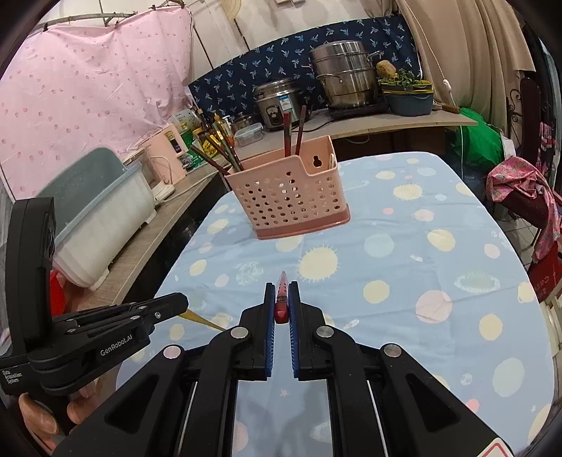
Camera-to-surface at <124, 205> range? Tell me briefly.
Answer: Depth: 19.1 in.
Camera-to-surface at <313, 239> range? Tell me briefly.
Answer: Depth: 14.8 in.
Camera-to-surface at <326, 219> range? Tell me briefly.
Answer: Depth: 15.0 in.
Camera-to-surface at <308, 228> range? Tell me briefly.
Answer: Depth: 15.6 in.
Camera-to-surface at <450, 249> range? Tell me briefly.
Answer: Depth: 9.7 in.
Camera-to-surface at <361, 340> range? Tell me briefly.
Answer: Depth: 8.5 in.
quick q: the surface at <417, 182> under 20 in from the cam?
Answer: yes
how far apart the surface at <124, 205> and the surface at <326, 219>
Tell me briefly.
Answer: My estimate is 20.9 in.
